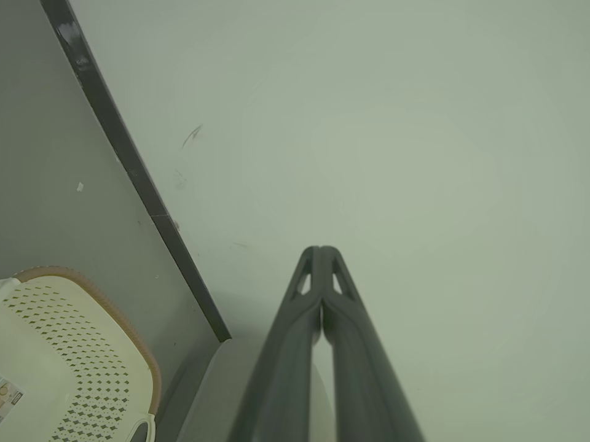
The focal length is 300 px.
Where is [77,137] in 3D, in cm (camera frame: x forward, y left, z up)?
(52.9, 36.5, 14.1)

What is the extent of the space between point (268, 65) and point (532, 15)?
1.221 ft

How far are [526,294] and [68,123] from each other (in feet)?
3.042

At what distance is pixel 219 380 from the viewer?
626 millimetres

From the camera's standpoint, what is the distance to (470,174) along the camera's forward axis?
1.597 feet

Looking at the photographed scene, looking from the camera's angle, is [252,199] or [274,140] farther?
[252,199]

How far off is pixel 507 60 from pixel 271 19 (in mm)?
343

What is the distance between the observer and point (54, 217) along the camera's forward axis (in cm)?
48.8

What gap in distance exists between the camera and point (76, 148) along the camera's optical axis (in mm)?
526

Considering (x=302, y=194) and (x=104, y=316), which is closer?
(x=104, y=316)

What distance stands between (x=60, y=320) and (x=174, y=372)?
37.1 centimetres

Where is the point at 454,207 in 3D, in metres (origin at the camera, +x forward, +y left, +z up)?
(0.526, -0.294, 0.025)

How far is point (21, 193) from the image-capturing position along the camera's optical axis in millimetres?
443

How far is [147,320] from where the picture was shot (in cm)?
65.2

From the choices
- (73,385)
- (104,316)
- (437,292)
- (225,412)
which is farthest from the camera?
(437,292)

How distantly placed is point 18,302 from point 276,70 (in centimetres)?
46.6

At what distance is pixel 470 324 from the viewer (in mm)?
676

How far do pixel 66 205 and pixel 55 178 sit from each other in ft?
0.152

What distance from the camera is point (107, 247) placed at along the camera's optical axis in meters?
0.575

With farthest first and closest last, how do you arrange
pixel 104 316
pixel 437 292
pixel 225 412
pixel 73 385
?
pixel 437 292, pixel 225 412, pixel 73 385, pixel 104 316

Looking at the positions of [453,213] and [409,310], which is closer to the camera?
[453,213]

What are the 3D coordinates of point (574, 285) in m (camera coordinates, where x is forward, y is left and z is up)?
(0.552, -0.576, -0.134)

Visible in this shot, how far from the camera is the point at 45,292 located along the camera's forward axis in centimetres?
37.7
